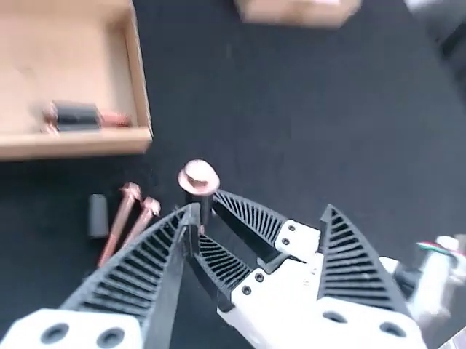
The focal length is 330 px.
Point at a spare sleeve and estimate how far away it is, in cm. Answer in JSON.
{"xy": [97, 217], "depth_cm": 29.3}
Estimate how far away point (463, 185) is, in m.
0.488
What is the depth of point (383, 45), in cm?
54.4
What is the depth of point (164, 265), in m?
0.098
